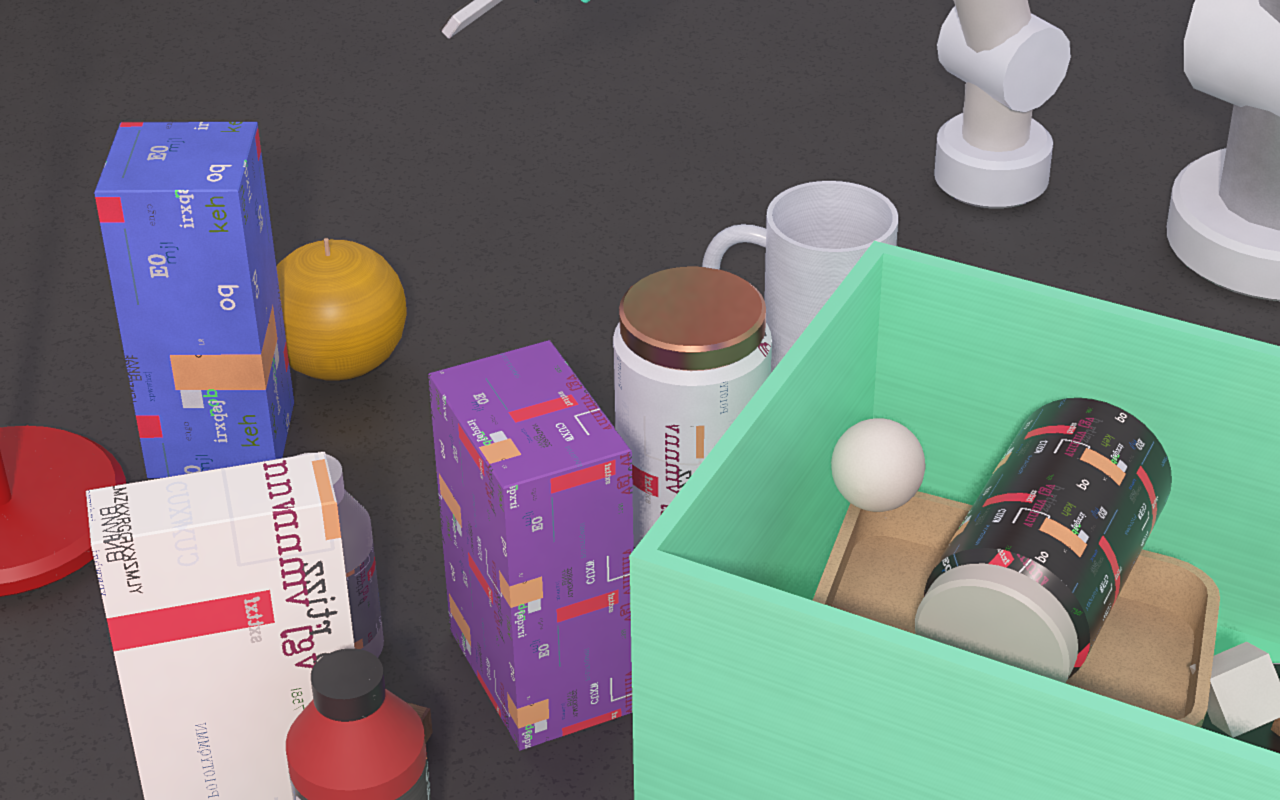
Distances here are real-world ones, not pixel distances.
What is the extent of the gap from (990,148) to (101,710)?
2.175ft

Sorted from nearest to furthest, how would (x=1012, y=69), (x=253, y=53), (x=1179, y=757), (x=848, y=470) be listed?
1. (x=1179, y=757)
2. (x=848, y=470)
3. (x=1012, y=69)
4. (x=253, y=53)

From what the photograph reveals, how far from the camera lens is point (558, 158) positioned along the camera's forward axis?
150.0 cm

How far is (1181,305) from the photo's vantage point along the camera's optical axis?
1.36m

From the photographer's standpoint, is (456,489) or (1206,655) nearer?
(1206,655)

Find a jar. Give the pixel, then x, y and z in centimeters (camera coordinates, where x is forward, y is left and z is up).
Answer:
[1050, 539], at (95.1, -17.2, -5.8)

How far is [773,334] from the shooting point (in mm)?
1283

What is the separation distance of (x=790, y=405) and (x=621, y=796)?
0.20m

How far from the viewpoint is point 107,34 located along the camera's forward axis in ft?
5.40

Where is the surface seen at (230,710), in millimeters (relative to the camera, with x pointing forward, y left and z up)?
(990, 179, -135)

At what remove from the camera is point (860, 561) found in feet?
3.45

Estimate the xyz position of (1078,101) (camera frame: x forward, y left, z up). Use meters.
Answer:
(1.551, -0.300, 0.204)

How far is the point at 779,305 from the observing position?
1266 millimetres

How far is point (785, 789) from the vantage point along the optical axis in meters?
0.96

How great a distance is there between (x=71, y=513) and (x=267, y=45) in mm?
542

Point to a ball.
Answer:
(878, 465)

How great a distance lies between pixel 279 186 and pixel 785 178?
32.9 cm

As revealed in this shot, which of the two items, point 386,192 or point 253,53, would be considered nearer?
point 386,192

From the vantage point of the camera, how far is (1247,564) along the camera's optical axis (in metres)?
1.10
